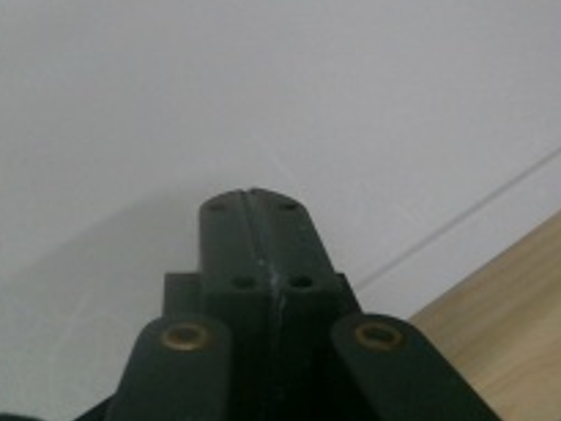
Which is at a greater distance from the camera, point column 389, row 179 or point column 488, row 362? point column 488, row 362
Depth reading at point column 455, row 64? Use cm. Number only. 14
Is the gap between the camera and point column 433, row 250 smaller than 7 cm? no
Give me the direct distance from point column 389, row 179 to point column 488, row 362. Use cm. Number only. 20
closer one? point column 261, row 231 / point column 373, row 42 point column 261, row 231
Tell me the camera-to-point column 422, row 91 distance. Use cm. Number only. 14
